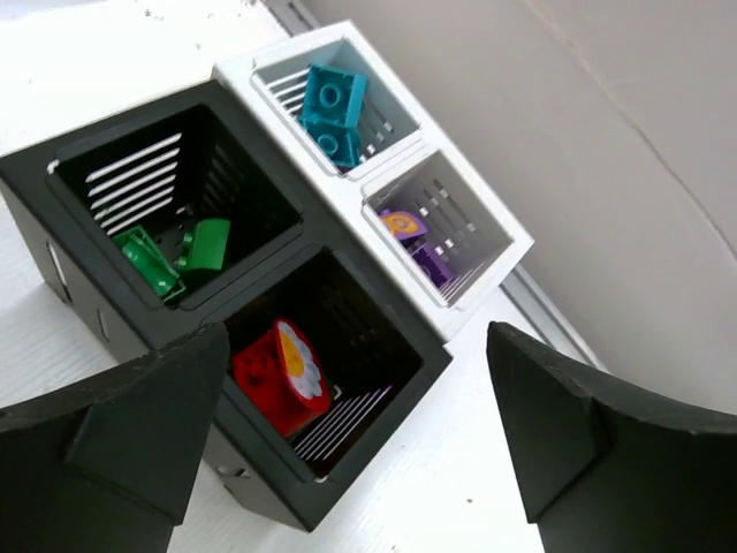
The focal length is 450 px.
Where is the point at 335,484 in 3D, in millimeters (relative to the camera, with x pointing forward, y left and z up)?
(183, 15, -82)

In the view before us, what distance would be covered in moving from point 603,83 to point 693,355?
278mm

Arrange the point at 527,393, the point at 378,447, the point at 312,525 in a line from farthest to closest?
the point at 378,447
the point at 312,525
the point at 527,393

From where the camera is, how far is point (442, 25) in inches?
16.99

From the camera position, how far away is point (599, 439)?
0.07 meters

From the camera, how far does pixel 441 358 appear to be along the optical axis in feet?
0.75

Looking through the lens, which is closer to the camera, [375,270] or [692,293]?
[375,270]

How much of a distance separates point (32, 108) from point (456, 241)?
30.6 cm

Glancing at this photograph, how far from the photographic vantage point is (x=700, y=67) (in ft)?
1.08

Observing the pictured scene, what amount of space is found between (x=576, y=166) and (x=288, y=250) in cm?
33.0

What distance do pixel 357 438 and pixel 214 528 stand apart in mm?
142

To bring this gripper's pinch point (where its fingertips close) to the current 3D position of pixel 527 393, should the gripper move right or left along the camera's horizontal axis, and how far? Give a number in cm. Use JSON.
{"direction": "right", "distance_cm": 4.4}

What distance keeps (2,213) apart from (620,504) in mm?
348

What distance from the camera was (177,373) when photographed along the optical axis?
113 mm

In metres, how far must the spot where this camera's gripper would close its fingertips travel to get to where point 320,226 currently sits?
0.09

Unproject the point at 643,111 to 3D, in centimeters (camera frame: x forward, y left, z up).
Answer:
(36.7, -22.3, 14.1)

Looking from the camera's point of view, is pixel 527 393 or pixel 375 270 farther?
pixel 375 270

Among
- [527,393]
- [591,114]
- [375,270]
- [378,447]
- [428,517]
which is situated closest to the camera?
[527,393]

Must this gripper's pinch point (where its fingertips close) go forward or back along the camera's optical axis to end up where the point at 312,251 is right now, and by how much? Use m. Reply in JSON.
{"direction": "forward", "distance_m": 0.067}

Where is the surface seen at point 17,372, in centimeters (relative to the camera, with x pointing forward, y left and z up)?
(25.4, 20.2, -5.1)

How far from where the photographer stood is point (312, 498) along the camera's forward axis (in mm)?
178

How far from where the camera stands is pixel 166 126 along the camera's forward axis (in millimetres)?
212

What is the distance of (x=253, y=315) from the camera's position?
23.1 cm

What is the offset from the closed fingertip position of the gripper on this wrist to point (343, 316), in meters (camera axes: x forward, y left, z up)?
(0.099, 0.010, -0.002)

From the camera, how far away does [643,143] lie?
37.9 centimetres
